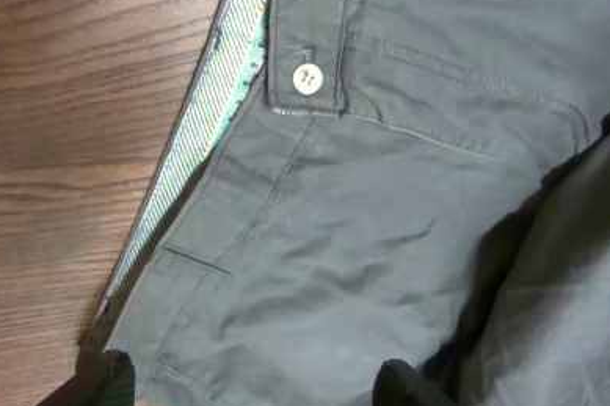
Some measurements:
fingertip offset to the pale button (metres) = right 0.026 / up 0.013 / forward 0.199
